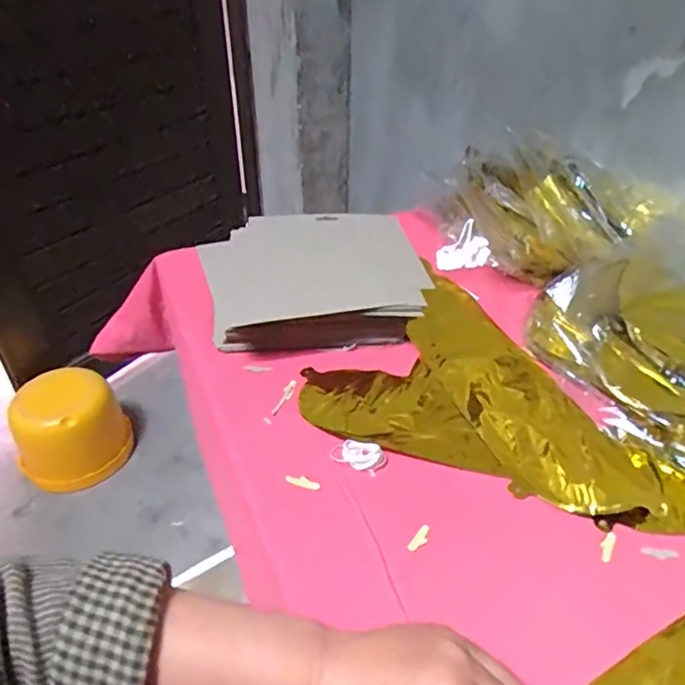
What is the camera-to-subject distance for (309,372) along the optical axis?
0.560 metres

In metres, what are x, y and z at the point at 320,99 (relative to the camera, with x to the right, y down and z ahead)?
(-0.049, -0.542, 1.253)

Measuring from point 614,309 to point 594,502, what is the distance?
232 millimetres

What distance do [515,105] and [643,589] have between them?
0.769 meters

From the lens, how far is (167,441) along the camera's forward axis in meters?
1.455

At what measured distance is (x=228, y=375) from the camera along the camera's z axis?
545 millimetres

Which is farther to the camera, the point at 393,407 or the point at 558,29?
the point at 558,29

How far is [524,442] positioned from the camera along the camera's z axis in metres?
0.499

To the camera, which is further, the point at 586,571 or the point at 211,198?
the point at 211,198

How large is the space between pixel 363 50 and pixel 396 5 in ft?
0.498

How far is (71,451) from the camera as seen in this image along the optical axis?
1.347 meters

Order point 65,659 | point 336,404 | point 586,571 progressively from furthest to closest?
point 336,404 > point 586,571 > point 65,659

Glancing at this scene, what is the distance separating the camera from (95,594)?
0.983ft

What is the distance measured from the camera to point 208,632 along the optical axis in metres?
0.297

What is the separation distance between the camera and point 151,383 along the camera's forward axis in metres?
1.642

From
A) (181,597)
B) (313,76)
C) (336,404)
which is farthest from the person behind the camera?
(313,76)

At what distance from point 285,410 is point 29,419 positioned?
42.01 inches

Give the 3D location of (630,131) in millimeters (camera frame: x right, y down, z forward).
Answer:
(368, -269, 717)

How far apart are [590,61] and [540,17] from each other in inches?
4.74

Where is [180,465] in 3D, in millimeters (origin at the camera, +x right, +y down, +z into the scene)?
(-415, 314, 1438)

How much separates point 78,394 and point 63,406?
4.4 centimetres

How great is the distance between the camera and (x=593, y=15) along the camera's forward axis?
0.709 m

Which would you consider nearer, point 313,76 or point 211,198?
point 313,76
